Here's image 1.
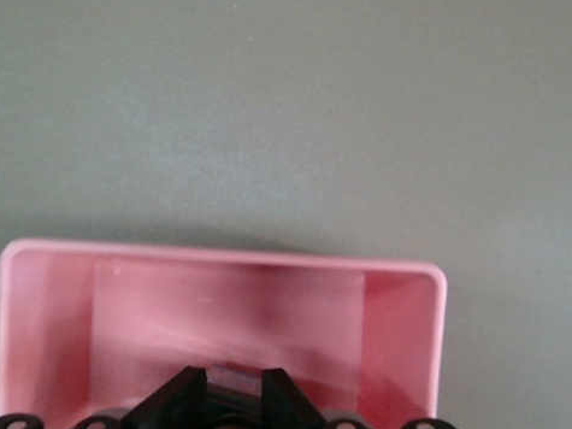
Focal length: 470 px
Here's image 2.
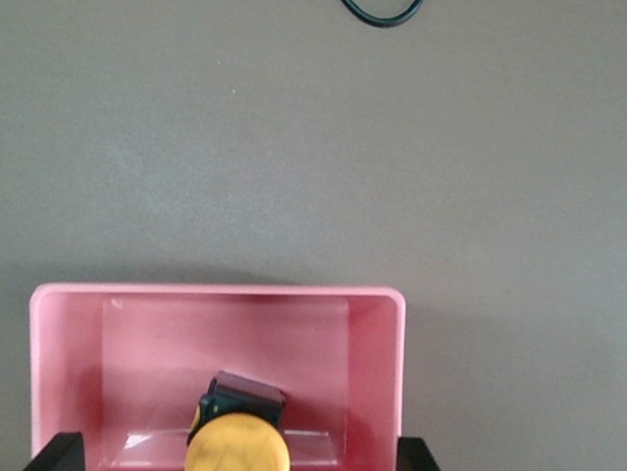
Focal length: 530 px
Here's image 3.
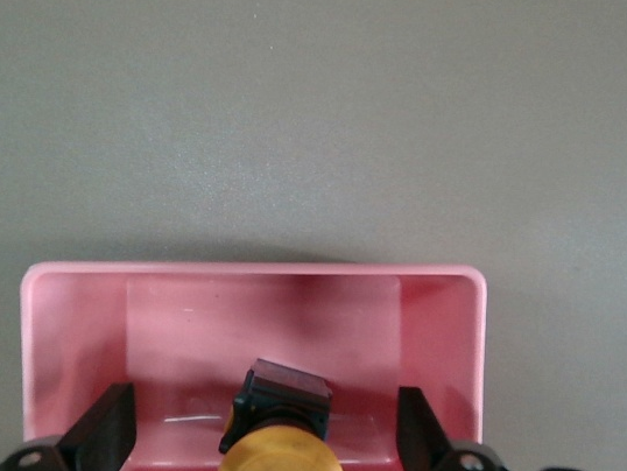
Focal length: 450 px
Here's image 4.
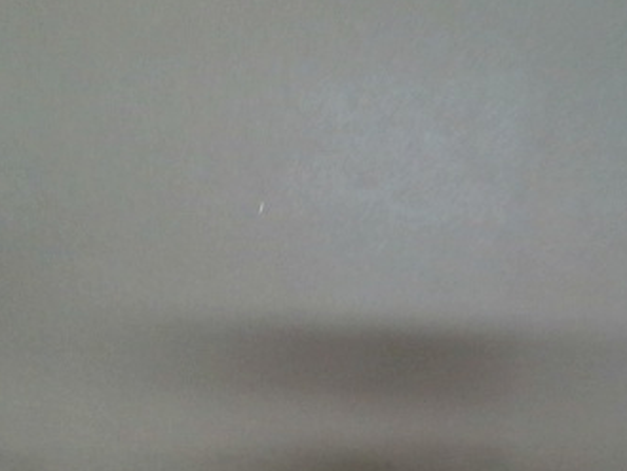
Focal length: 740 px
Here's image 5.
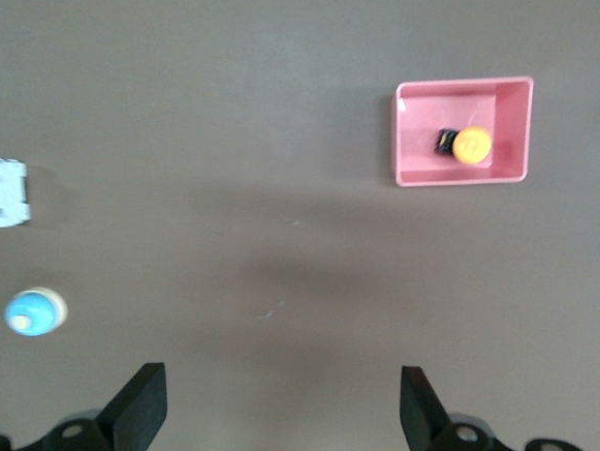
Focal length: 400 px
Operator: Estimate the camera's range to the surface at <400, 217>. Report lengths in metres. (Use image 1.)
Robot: 0.226 m.
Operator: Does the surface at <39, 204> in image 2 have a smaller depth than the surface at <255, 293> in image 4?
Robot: Yes.
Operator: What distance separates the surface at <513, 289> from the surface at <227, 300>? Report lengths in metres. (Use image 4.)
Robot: 0.125 m.
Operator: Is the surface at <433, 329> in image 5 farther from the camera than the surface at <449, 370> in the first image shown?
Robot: Yes.
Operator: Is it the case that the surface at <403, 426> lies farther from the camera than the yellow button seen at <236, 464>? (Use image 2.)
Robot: Yes.
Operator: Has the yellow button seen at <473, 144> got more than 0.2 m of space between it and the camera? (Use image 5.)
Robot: Yes.
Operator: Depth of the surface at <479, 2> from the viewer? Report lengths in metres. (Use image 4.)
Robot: 0.314 m.
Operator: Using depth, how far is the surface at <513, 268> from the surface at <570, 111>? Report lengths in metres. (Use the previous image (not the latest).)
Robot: 0.071 m.
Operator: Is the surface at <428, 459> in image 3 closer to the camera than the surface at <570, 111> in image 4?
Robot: Yes.
